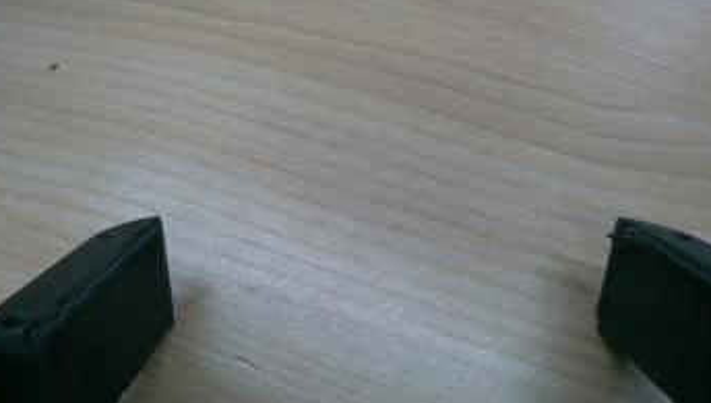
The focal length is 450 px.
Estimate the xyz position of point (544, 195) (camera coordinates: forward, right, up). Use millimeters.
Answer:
(110, 46, 1)

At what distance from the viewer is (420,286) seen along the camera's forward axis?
10.0cm

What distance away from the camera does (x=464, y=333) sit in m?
0.095

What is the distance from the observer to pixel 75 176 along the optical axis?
110mm

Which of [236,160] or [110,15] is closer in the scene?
[236,160]

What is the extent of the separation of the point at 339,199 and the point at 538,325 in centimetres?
5.2

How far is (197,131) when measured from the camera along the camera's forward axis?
0.117 metres

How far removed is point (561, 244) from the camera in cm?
10.5

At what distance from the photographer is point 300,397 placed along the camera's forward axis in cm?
8.9

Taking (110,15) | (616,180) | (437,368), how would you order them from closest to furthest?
(437,368) < (616,180) < (110,15)

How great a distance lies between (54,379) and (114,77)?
96 mm

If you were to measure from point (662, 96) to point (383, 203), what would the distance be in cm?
8.5

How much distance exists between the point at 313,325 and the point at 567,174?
0.072m

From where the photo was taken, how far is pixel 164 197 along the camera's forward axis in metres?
0.108

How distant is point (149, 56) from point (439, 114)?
85 mm

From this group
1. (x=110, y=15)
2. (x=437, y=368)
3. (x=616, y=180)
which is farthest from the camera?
(x=110, y=15)

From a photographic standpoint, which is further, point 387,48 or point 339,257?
point 387,48

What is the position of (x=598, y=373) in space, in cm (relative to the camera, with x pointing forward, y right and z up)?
(9.2, 5.0, -3.5)

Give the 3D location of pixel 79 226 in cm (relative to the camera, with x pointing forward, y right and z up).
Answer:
(10.4, -6.5, -0.6)

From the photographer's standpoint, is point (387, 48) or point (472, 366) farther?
point (387, 48)

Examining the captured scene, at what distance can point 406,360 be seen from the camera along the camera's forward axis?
9.3cm

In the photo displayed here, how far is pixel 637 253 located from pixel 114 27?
5.77 inches

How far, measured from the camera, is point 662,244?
69 millimetres
